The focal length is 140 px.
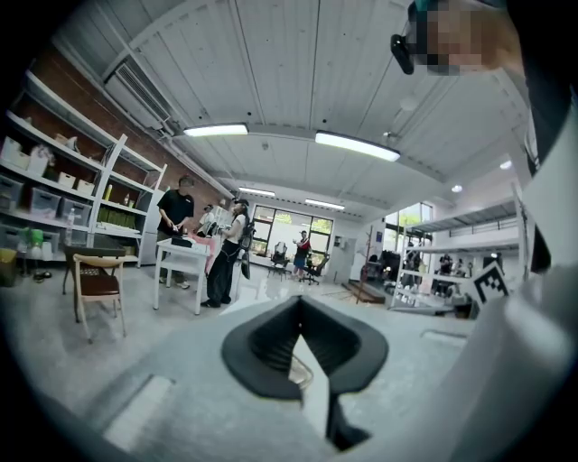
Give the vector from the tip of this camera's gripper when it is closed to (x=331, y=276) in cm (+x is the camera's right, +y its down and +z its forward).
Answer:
(124.8, 155.6, 435.2)

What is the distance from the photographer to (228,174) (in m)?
3.797

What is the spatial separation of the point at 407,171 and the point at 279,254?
422.8 centimetres

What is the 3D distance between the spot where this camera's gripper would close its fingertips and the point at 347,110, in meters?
2.183

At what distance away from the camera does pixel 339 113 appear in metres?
1.469

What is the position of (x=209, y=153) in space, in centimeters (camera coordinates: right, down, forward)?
(-219.3, -194.1, 286.7)

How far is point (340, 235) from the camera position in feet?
15.081

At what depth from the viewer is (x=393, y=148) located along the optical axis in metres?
1.761

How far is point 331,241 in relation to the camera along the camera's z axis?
459.0 cm

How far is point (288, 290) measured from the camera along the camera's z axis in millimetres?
3190

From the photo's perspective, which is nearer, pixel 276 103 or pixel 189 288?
pixel 276 103

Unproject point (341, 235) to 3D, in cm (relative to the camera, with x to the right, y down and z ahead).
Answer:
(161.6, 18.0, 459.3)

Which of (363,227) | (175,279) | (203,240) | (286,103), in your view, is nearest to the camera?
(286,103)

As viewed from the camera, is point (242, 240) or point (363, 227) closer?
point (242, 240)

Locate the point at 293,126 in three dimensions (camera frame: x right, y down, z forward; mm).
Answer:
(-36, -1647, 1868)

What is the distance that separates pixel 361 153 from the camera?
2127mm

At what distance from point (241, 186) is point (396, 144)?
14.187 ft

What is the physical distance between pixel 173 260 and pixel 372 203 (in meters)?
4.548

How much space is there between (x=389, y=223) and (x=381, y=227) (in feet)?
1.414

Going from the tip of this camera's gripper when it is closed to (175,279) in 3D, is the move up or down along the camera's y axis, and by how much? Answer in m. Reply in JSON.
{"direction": "down", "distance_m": 0.793}

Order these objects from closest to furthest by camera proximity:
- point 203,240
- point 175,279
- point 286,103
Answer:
point 286,103 → point 175,279 → point 203,240

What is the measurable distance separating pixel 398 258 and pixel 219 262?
5570mm

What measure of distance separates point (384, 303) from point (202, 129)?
17.685ft

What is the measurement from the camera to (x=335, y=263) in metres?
4.504

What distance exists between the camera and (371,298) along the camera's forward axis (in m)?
3.098

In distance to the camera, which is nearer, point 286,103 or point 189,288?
point 286,103

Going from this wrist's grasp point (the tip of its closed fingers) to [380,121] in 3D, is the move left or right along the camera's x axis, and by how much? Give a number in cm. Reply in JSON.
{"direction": "right", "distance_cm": 115.3}
